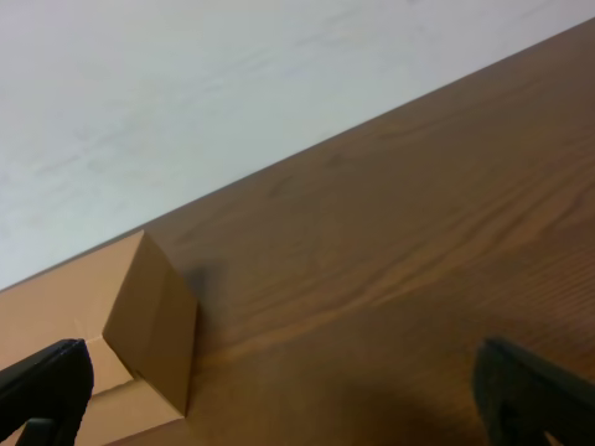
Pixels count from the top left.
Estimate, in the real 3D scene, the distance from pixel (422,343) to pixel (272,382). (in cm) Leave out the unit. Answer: 11.3
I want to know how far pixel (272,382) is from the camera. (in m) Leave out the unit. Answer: 0.301
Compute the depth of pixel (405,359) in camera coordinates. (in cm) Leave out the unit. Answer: 27.5
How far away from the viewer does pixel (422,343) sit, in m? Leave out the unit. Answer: 0.280
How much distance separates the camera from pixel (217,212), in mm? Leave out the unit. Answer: 568
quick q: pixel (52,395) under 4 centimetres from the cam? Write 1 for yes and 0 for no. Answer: 0
